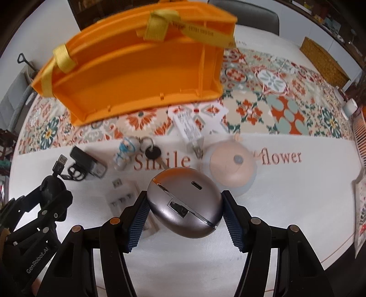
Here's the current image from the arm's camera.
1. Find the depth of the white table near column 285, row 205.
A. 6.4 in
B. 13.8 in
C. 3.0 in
A
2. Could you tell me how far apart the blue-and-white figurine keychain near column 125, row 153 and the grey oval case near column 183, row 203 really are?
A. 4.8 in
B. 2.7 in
A
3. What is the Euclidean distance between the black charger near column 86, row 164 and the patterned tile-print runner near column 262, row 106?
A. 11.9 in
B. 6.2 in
A
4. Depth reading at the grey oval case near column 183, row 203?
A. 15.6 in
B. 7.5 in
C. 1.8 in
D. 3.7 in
D
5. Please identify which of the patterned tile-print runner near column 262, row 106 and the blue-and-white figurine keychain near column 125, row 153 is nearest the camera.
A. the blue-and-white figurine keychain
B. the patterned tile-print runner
A
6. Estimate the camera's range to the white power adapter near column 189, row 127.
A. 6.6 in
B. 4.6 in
A
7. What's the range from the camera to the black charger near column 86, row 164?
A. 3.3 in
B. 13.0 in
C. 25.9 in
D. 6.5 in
D
